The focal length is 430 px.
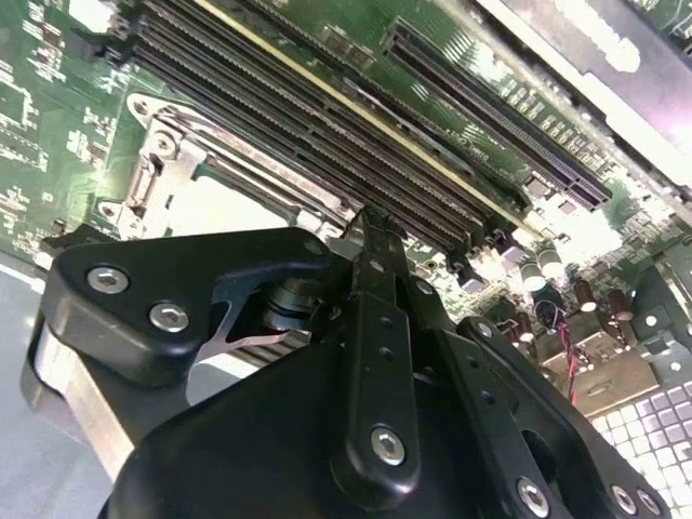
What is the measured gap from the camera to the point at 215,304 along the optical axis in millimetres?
91

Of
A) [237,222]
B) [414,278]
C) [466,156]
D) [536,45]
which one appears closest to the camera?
[536,45]

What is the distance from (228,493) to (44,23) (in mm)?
155

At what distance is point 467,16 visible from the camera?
5.9 centimetres

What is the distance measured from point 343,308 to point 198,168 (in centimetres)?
8.8

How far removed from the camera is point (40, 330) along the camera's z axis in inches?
2.82

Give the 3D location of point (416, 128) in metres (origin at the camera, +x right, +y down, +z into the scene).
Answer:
(0.024, -0.043, 0.142)

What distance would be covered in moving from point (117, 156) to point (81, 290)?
11.7cm

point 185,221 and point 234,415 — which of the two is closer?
point 234,415

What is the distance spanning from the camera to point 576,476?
0.270ft

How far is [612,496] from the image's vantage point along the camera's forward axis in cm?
7.6

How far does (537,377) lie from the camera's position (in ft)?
0.342

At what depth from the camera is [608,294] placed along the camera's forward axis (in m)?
0.177

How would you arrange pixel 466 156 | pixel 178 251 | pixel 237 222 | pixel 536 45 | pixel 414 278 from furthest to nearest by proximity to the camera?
1. pixel 237 222
2. pixel 466 156
3. pixel 414 278
4. pixel 178 251
5. pixel 536 45

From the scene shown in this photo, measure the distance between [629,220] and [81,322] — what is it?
17.2cm

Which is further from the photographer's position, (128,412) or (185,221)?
(185,221)

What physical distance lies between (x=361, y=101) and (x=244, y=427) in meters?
0.107

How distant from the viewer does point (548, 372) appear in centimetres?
19.1

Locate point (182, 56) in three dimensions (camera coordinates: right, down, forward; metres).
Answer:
(-0.051, -0.063, 0.134)

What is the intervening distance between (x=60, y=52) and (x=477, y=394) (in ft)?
0.535

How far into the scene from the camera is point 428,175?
150 mm

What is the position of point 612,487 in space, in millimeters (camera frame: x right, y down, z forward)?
(49, 42, 78)

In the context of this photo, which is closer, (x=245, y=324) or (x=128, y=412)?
(x=128, y=412)
